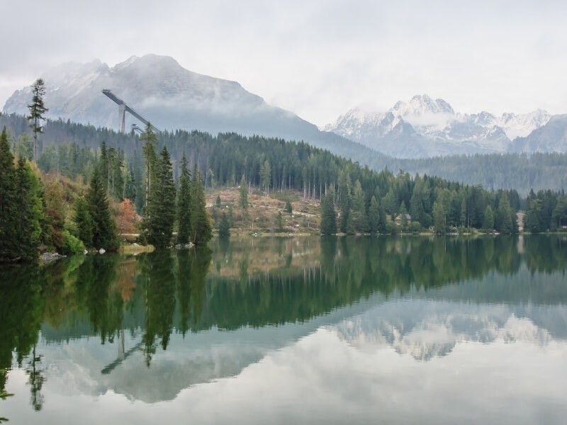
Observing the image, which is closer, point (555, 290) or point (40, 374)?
point (40, 374)

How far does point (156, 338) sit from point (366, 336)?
10654 mm

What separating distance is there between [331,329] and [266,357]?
7.41m

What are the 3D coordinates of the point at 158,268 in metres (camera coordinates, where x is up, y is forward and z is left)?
(-5.86, 58.53, 13.02)

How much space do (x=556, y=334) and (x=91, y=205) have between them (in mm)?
63949

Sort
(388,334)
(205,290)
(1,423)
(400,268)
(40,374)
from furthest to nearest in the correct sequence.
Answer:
(400,268) → (205,290) → (388,334) → (40,374) → (1,423)

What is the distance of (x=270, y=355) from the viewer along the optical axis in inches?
974

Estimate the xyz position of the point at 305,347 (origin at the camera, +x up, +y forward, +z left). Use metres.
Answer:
(-6.33, 26.36, -1.01)

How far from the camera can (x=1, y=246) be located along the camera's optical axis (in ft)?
192

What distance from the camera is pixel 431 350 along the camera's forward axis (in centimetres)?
2628

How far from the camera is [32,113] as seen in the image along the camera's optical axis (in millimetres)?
79000

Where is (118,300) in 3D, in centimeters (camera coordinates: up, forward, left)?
(-580, 3697, 1088)

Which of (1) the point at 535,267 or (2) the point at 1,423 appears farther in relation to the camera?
(1) the point at 535,267

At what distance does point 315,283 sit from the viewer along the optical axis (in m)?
51.6

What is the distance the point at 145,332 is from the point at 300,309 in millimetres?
11872

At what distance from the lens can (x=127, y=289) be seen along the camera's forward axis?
42094 mm

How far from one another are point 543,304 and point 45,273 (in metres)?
41.8

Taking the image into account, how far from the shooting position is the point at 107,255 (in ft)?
249

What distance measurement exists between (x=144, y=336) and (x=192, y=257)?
50011 millimetres

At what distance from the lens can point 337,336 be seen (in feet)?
95.2

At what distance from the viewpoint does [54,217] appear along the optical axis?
70.8 m

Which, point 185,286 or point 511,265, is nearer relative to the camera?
point 185,286

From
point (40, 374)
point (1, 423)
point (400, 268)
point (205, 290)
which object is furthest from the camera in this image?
point (400, 268)
